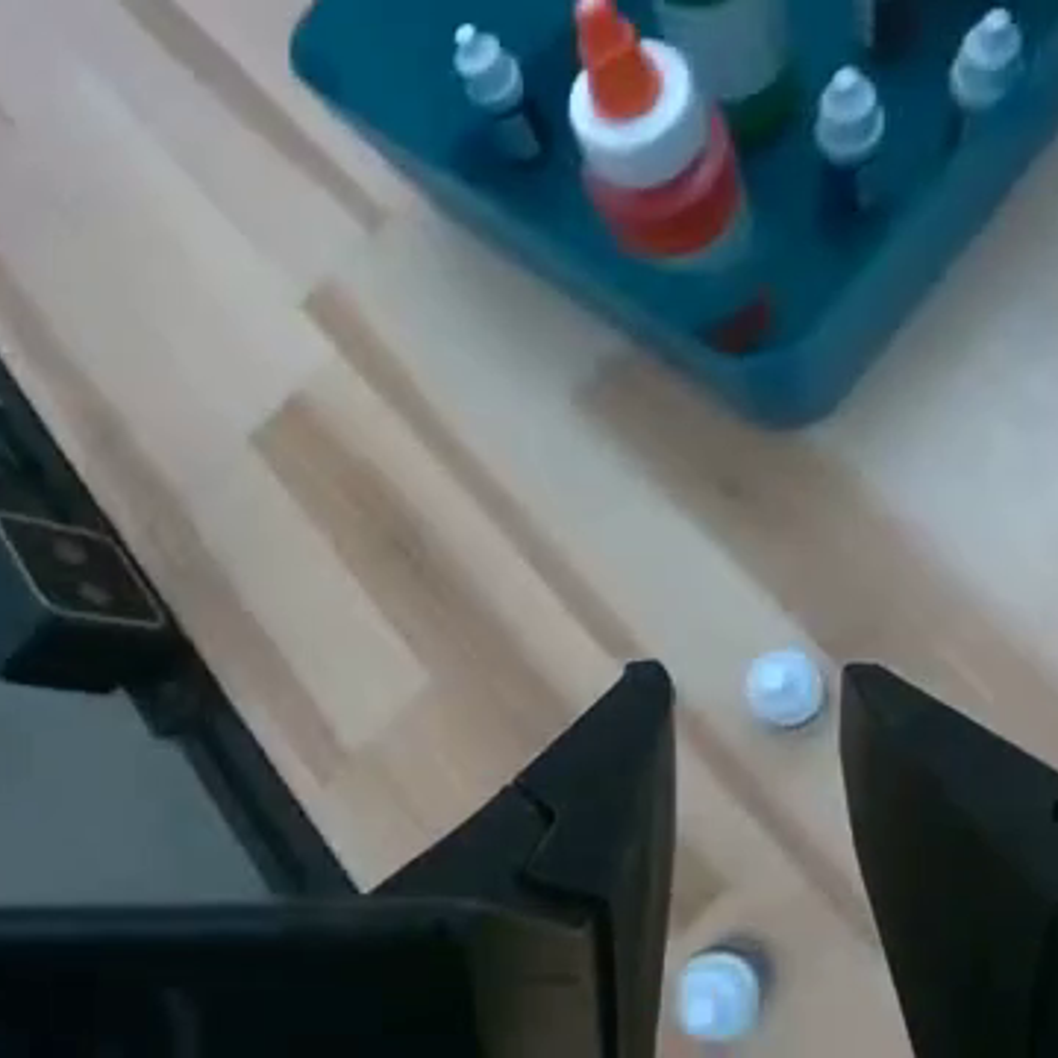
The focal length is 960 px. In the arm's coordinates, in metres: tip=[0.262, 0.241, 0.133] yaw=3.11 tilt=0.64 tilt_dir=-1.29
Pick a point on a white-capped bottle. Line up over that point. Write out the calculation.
White-capped bottle: pixel (786, 692)
Spot straight below the gripper: (834, 742)
Offset right in the image ~ -0.008 m
Offset up in the image ~ 0.010 m
Image right, in the arm's axes = (cos(yaw), sin(yaw)) = (cos(3.11), sin(3.11)) = (-1.000, 0.032)
Image up, in the arm's axes = (-sin(yaw), cos(yaw)) = (-0.032, -1.000)
Move = offset right * image right + offset up * image up = -0.008 * (-1.000, 0.032) + 0.010 * (-0.032, -1.000) = (0.008, -0.010) m
Goal = tip + move = (0.262, 0.241) + (0.008, -0.010) = (0.270, 0.231) m
Distance to move = sqrt(0.008**2 + (-0.010)**2) = 0.013 m
Lined up before the move (within 0.02 m)? 0.013 < 0.02, so yes
